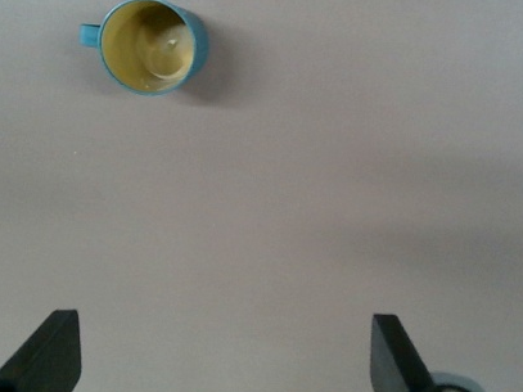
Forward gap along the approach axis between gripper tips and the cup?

approx. 14.1 inches

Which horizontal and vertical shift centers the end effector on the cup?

left: 4.0 inches and up: 4.8 inches

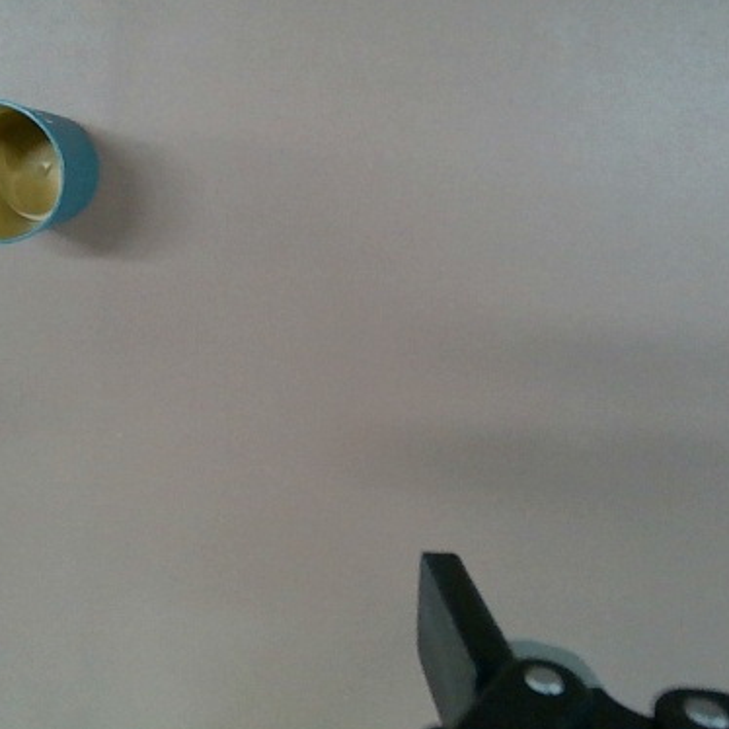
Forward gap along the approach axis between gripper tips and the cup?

approx. 14.6 inches

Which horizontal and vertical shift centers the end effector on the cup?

left: 6.1 inches and up: 4.0 inches

